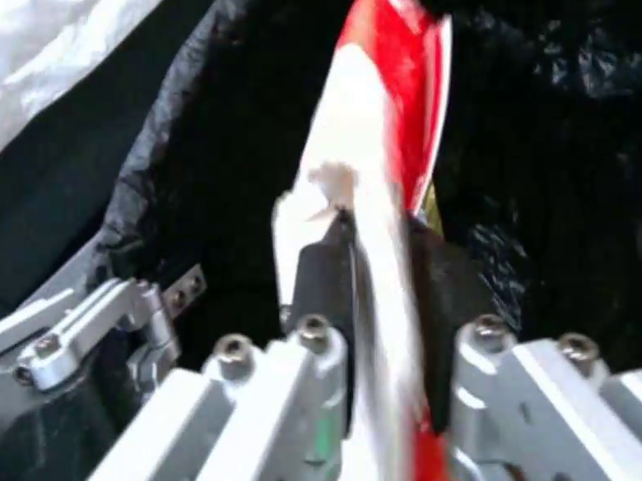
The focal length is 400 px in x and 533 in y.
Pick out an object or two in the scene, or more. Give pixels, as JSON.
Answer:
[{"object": "red-white packet", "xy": [389, 94]}]

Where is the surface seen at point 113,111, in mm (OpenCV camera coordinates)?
(-260, -122, 513)

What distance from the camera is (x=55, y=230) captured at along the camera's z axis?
0.52 metres

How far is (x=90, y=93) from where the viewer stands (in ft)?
1.59

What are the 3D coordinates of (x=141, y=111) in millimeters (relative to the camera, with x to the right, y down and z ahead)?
(-236, -127, 536)

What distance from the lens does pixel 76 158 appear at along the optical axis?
504 millimetres

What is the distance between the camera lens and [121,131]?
0.53 metres

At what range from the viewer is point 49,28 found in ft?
1.39

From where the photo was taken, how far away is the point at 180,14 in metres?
0.53

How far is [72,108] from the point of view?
0.48 metres

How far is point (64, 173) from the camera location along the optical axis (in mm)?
500
